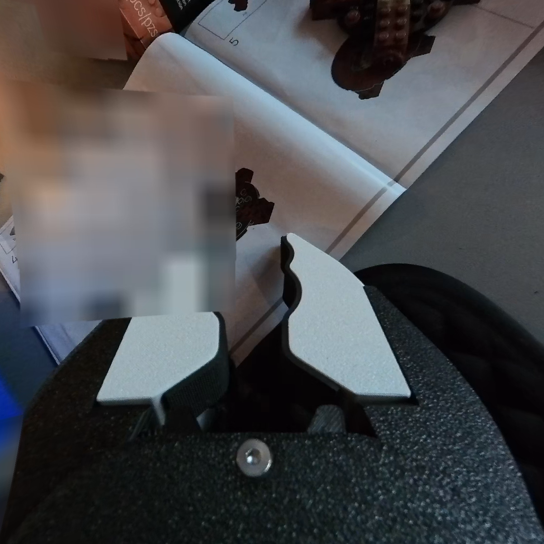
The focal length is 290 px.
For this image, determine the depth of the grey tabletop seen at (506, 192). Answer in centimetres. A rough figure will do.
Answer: 14 cm
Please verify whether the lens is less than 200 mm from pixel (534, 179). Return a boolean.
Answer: true
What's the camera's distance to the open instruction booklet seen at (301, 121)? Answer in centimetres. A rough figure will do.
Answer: 16 cm
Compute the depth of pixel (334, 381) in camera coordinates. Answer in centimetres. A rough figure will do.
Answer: 7 cm
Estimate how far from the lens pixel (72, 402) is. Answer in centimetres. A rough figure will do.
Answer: 6 cm
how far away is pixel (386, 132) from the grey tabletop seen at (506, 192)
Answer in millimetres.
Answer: 60 mm
